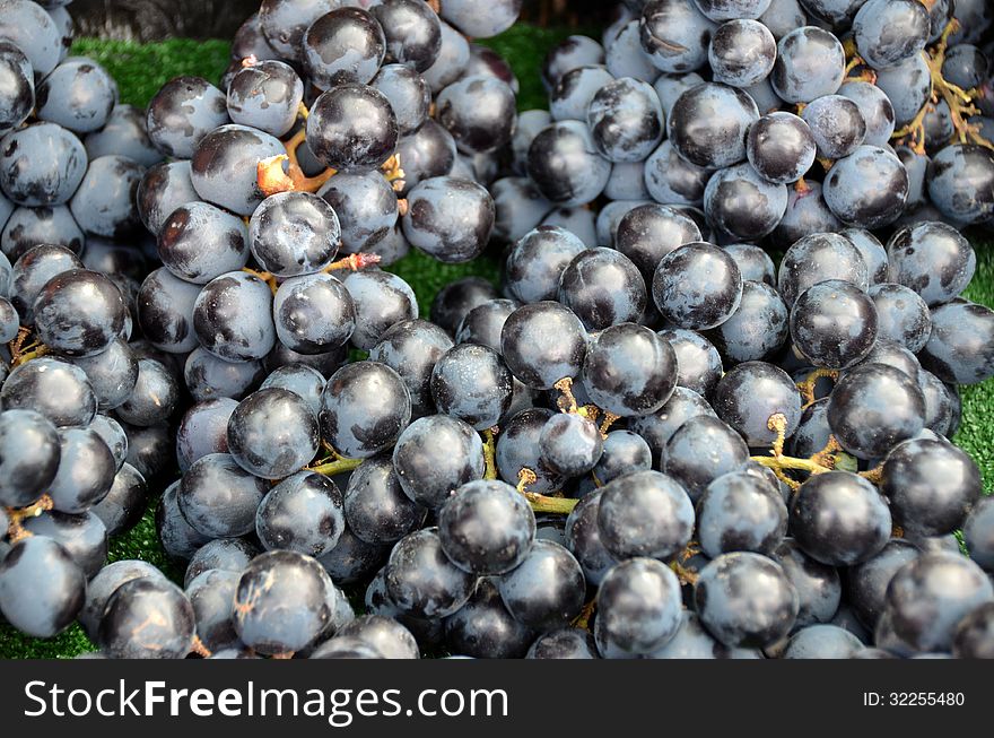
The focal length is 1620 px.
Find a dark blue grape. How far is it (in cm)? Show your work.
Position in the image: (281, 602)
Edges: (254, 649), (308, 556)
Size in pixels = √((308 − 254)² + (649 − 556)²) = 108 px
Physical size ≈ 2.2 cm
Distance = focal length × physical size / size in pixels = 1620 × 2.2 / 108 = 33.0 cm
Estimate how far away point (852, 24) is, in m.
0.416
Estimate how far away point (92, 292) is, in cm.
36.5
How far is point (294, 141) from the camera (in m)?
0.400
